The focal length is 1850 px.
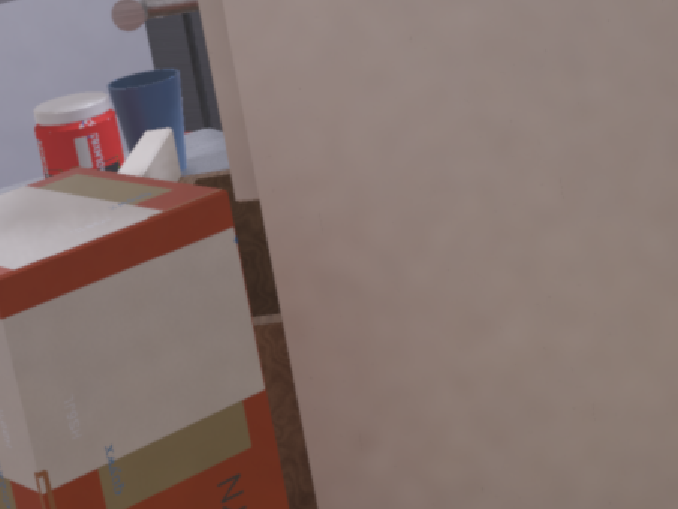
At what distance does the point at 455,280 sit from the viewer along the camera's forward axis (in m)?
0.54

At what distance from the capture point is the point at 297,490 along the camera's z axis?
1.962 feet

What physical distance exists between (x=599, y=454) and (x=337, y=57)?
0.468 feet

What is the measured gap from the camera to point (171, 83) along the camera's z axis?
6.347ft

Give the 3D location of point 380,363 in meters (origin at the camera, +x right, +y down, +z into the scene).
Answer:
(0.012, 0.032, 0.553)

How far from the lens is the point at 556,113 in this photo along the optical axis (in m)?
0.53

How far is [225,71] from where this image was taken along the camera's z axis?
554 mm

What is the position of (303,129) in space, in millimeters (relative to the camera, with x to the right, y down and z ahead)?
(-10, -36, 532)

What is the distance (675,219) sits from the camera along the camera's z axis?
20.95 inches

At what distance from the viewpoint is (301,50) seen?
525 mm

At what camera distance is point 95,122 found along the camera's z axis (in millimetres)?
1856

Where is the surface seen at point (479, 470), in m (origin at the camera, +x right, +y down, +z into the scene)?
(0.042, 0.065, 0.561)

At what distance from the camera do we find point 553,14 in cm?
51.6
